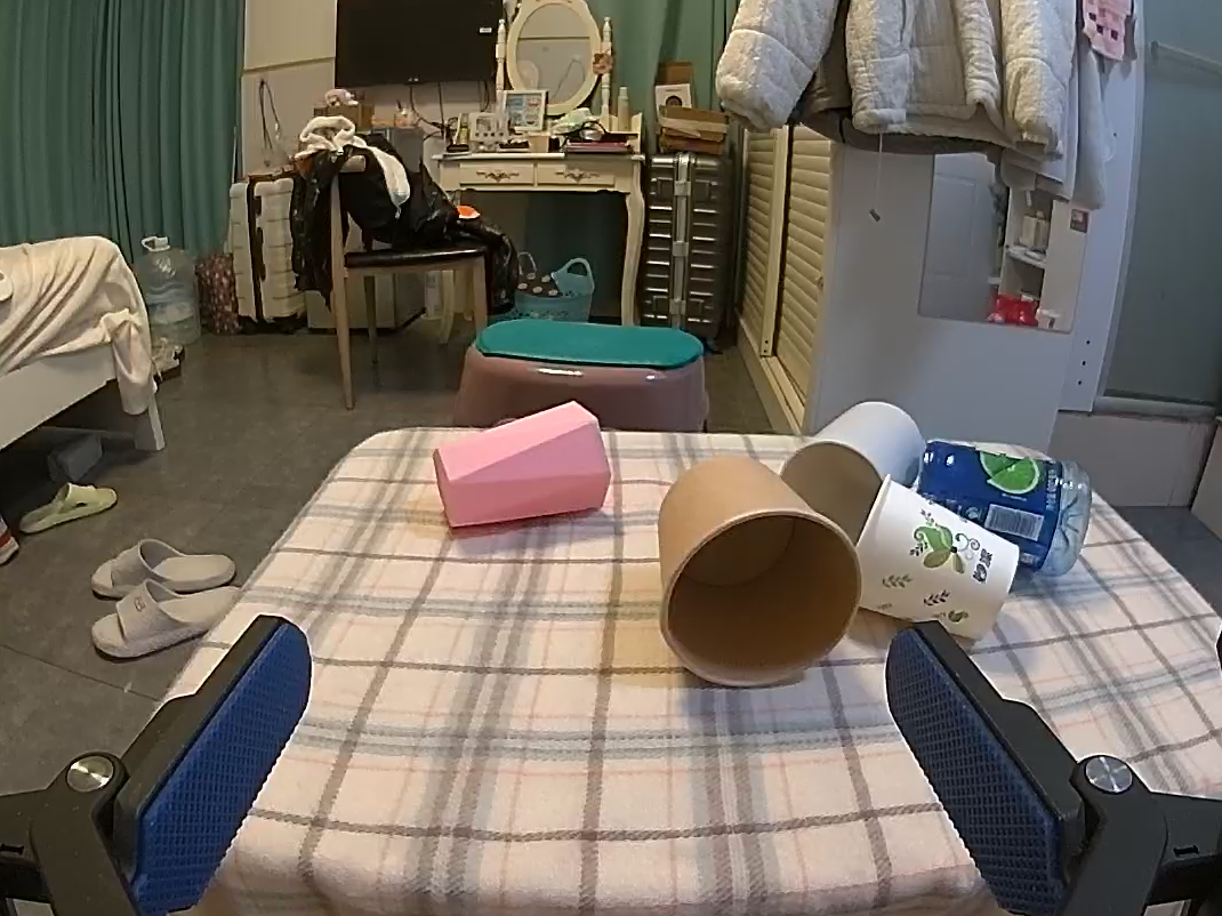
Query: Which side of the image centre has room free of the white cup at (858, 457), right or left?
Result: left
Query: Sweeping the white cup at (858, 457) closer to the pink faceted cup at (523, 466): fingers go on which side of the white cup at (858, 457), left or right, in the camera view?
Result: right
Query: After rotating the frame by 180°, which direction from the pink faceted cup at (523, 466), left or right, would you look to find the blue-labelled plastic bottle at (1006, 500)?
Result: left
